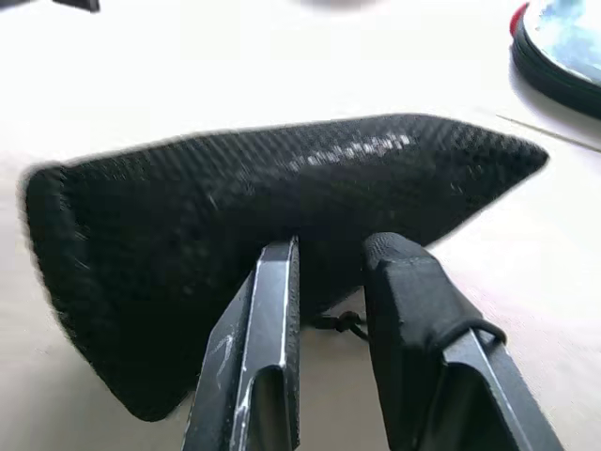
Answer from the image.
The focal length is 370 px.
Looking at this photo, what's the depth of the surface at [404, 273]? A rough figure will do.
3 inches

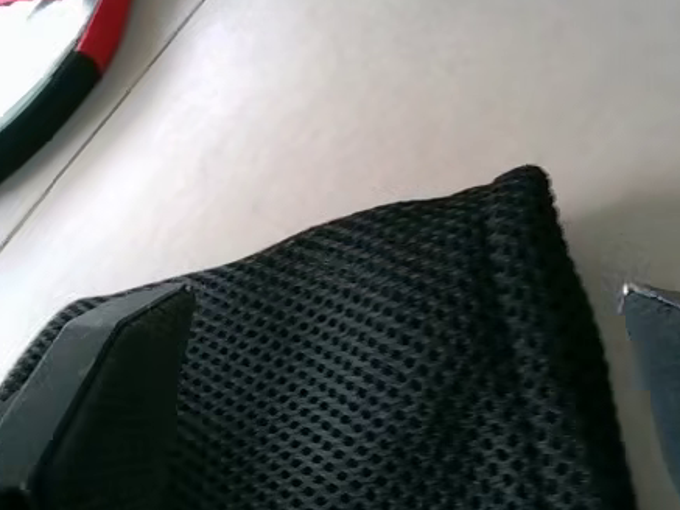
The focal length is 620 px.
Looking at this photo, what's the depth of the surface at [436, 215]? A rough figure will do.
5 inches

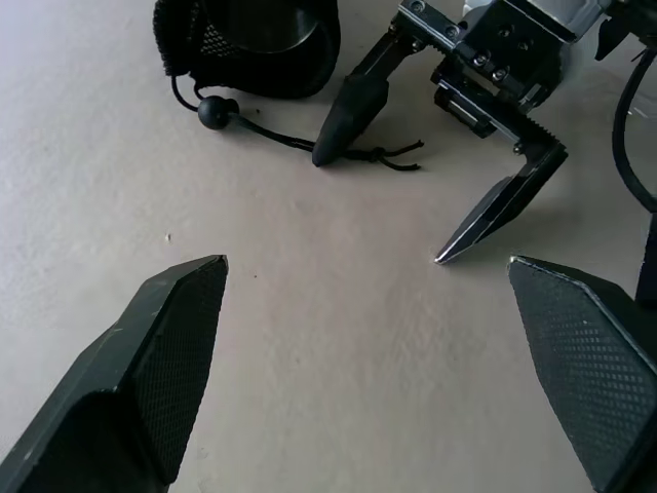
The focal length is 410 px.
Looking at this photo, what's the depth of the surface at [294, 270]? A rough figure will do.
6 inches

